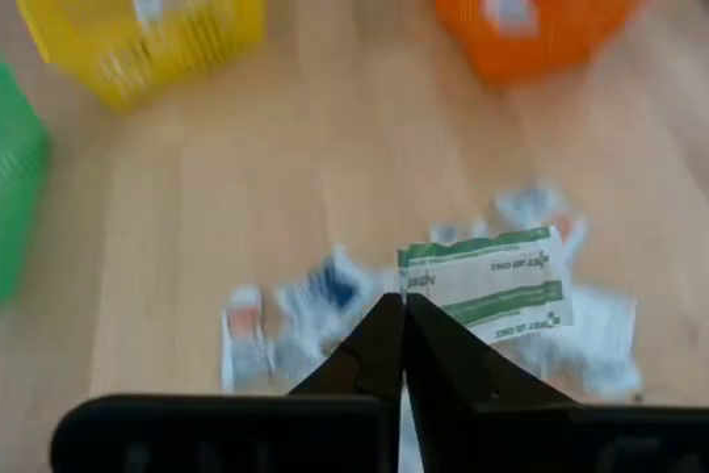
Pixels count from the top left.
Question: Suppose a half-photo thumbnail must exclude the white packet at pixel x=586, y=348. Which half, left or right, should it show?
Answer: left

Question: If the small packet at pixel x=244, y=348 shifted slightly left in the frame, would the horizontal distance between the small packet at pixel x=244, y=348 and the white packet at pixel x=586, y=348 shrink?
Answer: no

